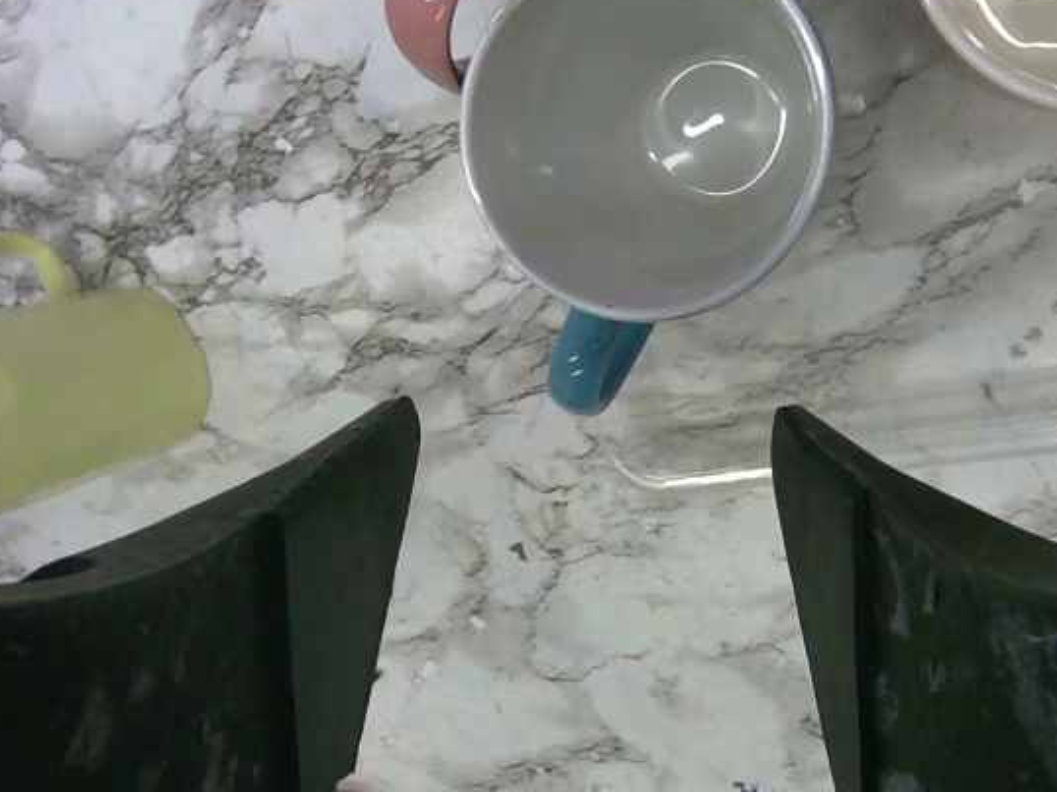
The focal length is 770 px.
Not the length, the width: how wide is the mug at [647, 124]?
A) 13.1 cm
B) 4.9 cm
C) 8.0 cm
C
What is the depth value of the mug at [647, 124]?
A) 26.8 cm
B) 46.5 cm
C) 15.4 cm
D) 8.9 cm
A
